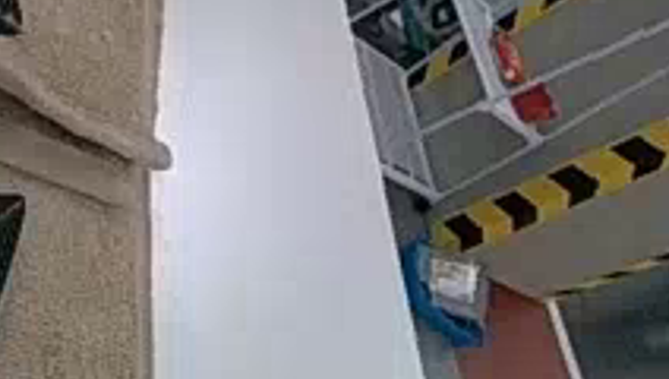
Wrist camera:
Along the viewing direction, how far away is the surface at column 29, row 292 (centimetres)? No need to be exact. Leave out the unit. 23
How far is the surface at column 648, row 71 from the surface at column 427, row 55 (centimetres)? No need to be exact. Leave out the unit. 80
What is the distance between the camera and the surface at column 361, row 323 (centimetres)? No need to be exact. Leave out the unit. 37
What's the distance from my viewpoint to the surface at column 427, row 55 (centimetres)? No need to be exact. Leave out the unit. 258
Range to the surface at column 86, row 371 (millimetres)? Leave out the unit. 232
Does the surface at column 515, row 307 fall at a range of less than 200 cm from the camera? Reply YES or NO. NO
